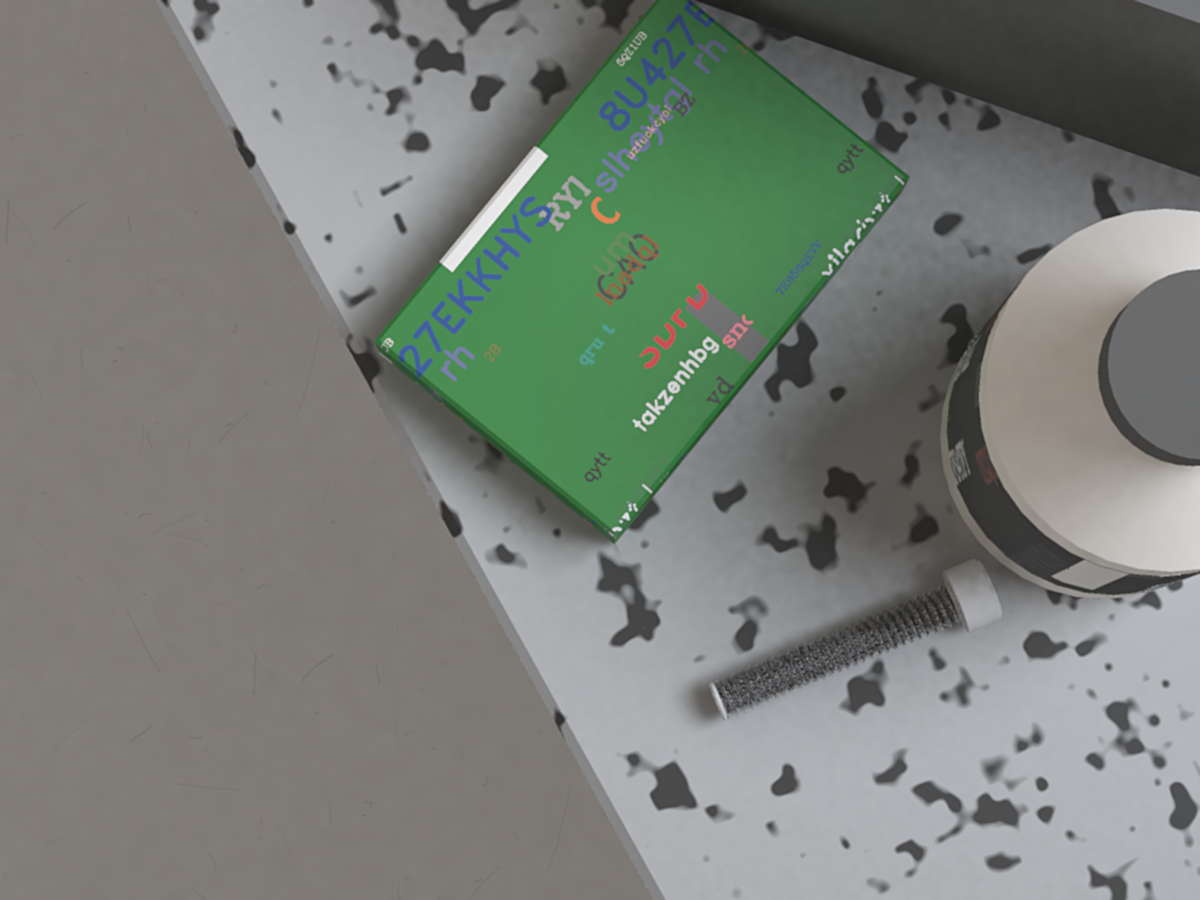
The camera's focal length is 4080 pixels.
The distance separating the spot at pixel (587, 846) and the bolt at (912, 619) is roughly 29.8 in.
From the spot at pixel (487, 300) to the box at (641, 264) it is 1.1 in.
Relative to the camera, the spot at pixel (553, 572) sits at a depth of 30.1 in.
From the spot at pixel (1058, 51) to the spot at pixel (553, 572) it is 5.5 in.
